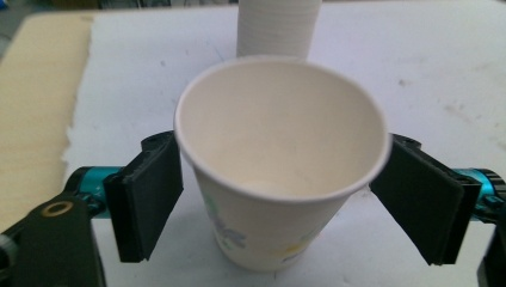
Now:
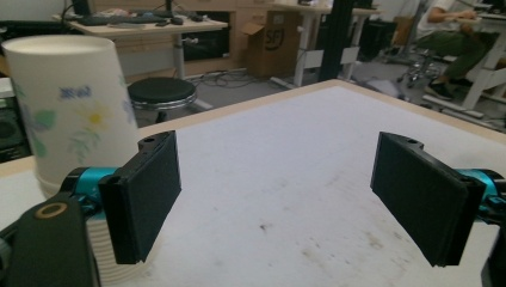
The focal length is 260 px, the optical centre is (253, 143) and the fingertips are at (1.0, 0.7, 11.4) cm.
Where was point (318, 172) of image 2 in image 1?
[461, 58]
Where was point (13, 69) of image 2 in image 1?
out of view
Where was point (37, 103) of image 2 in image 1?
out of view
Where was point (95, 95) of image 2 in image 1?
out of view
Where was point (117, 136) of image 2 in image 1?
out of view
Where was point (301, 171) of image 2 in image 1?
[441, 54]
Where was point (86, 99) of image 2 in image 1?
out of view
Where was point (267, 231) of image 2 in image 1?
[406, 86]
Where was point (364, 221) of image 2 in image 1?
out of view
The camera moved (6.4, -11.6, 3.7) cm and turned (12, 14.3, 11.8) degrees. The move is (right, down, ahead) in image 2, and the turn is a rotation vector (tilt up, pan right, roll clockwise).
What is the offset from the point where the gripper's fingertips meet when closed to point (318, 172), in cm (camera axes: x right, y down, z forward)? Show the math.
Same point in image 1: (461, 58)
Lens distortion: small
Corrected for the turn = (461, 58) rotated by (-12, -14.3, -11.8) degrees = (352, 95)
Shift in y = 95 − 172 = -77 px
Pixels from centre = 95 − 143 = -48 px
Depth = (focal length × move down − pixels from centre × move ahead) / shift = (260 × (-11.6) − (-48) × 3.7) / (-77) = (-3016 − (-177.6)) / (-77) = -2838.4 / (-77) = 36.9 cm
Right of the camera = (x − centre x) × depth / focal length = (318 − 253) × 36.9 / 260 = 9.2 cm
Down from the camera = (y − centre y) × depth / focal length = (172 − 143) × 36.9 / 260 = 4.1 cm
Offset = (right, down, depth) − fingertips = (9.2, 4.1, 36.9) − (1.0, 0.7, 11.4) = (8.2, 3.4, 25.5) cm
Would closing now pinch that exact spot? no
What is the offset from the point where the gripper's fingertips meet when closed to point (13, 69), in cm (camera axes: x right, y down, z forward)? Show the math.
Same point in image 1: out of view, so can't triangulate
Estimated depth ≈ 13.5 cm
Right of the camera = (x − centre x) × depth / focal length = (13 − 253) × 13.5 / 260 = -12.5 cm
Down from the camera = (y − centre y) × depth / focal length = (69 − 143) × 13.5 / 260 = -3.8 cm
Offset = (right, down, depth) − fingertips = (-12.5, -3.8, 13.5) − (1.0, 0.7, 11.4) = (-13.5, -4.5, 2.1) cm
Would closing now pinch that exact spot? no
